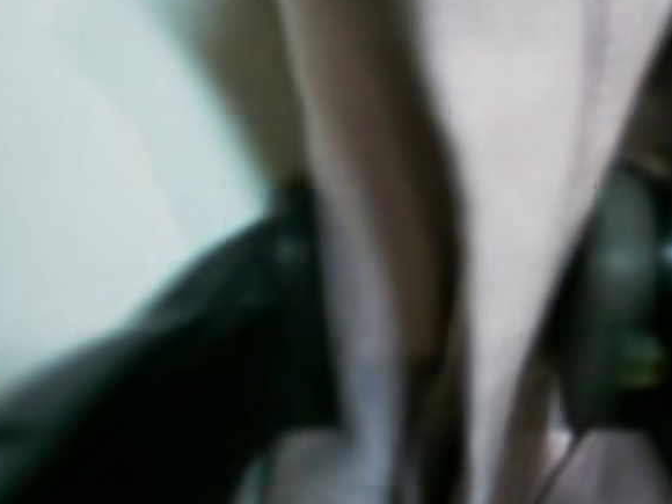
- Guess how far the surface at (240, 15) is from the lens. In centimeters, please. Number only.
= 9.1
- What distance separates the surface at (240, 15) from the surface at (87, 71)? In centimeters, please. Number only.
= 2.1
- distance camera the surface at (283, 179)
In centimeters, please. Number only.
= 9.7
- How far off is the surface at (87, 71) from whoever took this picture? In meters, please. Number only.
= 0.087
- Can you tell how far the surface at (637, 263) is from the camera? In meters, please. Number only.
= 0.079
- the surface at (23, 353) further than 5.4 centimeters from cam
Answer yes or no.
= yes
